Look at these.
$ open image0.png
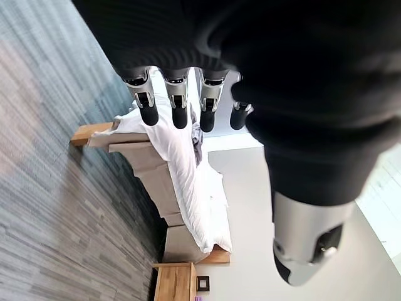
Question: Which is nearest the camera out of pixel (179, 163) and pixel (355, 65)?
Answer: pixel (355, 65)

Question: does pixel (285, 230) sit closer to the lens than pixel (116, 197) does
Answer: yes

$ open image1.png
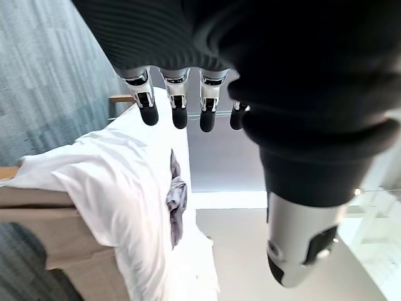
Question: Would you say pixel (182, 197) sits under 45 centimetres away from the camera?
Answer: no

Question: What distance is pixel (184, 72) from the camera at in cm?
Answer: 13.7

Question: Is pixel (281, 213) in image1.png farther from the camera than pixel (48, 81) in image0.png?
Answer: no

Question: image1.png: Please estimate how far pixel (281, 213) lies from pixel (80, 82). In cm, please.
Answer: 111.8

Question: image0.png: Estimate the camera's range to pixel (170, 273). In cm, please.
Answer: 177.9

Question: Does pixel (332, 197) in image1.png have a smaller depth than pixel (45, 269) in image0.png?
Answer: yes

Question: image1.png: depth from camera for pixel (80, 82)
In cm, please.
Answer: 92.6

